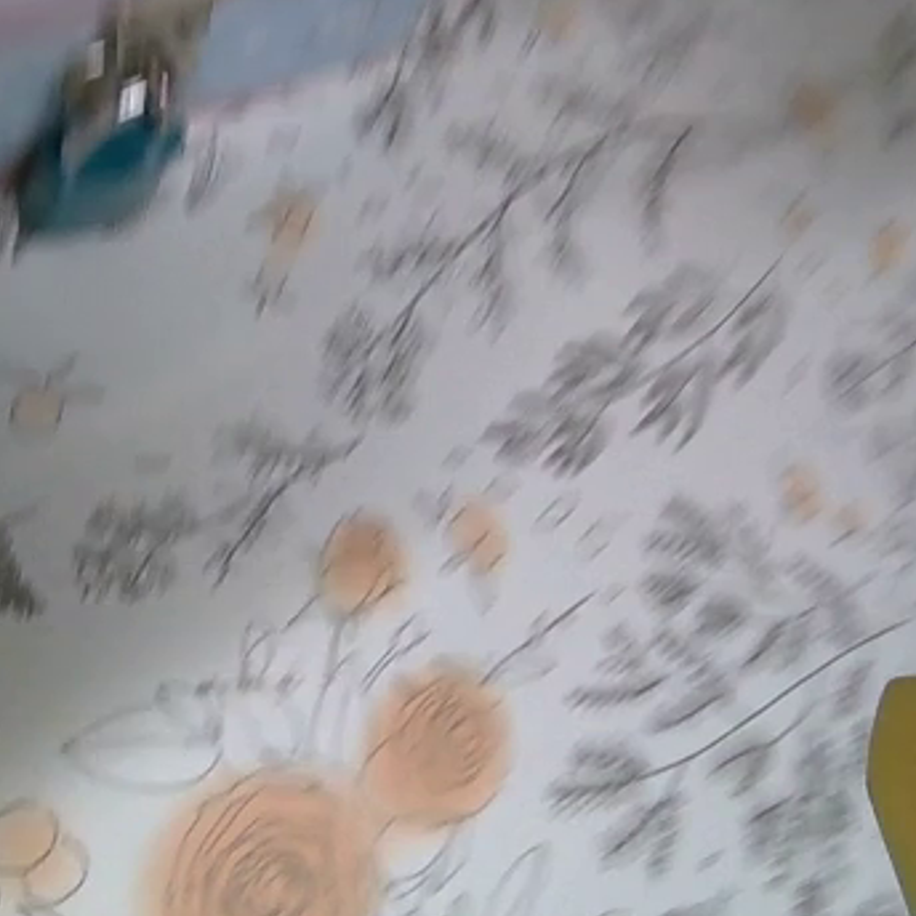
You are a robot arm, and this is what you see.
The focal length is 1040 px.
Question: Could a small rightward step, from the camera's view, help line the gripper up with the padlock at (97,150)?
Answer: No.

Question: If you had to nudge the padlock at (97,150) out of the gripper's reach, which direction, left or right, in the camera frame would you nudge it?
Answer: Left.

